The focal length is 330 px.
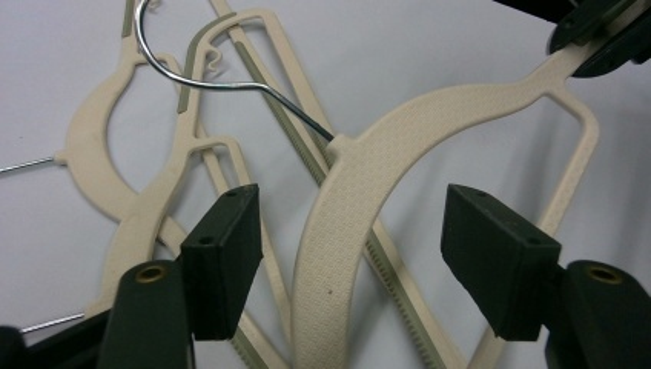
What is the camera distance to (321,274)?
0.272 feet

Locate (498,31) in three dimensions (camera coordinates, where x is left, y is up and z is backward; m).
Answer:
(-0.175, 0.155, -0.335)

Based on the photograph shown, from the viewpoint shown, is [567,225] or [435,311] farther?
[567,225]

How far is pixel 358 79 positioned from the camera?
0.835 ft

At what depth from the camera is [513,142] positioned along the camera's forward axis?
237 mm

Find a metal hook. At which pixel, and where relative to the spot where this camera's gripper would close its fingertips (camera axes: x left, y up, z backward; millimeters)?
[200,82], offset (92, 75, -104)

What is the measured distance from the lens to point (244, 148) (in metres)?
0.20

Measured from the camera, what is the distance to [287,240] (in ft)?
0.55

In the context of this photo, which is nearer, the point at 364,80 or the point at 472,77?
the point at 364,80

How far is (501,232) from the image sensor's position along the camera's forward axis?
2.97 inches

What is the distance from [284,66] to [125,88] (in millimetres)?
104

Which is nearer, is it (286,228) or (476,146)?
(286,228)

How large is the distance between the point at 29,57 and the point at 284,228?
20.7 centimetres

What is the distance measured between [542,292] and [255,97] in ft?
0.65

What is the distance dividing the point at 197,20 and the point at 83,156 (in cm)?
15.3

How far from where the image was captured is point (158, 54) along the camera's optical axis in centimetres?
23.4

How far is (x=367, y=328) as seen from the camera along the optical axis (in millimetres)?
147

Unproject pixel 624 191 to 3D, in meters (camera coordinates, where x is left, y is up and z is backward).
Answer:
(-0.203, -0.005, -0.225)
